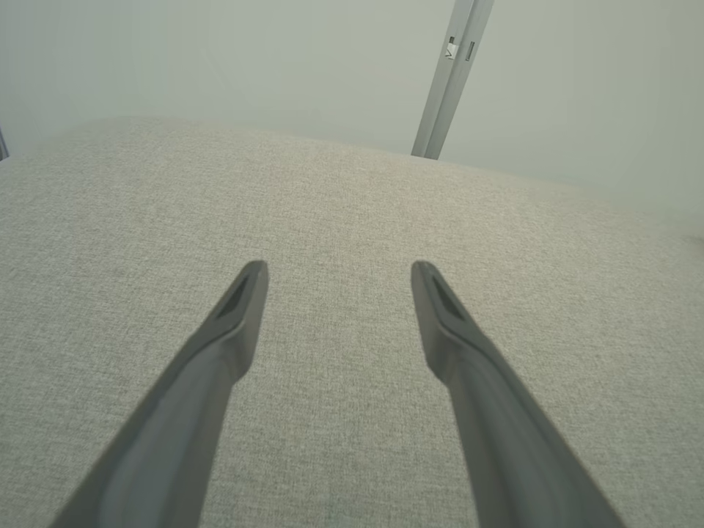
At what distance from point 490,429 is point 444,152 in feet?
2.755

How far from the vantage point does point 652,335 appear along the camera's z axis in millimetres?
275

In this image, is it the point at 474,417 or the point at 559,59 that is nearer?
the point at 474,417

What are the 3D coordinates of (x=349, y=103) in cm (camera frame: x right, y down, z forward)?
(-0.4, -34.3, 74.7)

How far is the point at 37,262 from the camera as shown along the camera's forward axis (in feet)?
0.710

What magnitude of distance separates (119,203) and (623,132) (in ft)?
3.217

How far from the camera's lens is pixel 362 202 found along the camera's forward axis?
0.340 meters

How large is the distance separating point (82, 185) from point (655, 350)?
0.469 m

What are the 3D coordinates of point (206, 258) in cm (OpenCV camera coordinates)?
(-10.2, -0.4, 24.6)

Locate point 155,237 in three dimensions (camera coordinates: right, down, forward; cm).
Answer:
(-14.3, -2.0, 25.2)

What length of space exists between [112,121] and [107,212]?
0.251 metres

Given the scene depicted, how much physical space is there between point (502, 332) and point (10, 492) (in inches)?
10.83

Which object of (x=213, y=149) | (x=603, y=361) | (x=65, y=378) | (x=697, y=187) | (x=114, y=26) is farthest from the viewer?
(x=697, y=187)

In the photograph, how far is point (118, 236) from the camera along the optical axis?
24.7 cm

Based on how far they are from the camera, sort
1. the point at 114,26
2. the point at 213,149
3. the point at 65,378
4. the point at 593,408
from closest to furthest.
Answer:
the point at 65,378 < the point at 593,408 < the point at 213,149 < the point at 114,26

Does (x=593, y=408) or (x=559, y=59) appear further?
(x=559, y=59)

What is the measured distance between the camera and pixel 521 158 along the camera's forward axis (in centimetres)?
83.8

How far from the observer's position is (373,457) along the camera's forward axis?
0.180 metres

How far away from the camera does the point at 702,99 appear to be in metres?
0.755

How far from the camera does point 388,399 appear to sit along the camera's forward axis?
7.87 inches

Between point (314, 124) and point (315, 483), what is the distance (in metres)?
0.735

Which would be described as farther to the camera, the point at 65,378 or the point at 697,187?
the point at 697,187

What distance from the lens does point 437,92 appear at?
2.428 feet
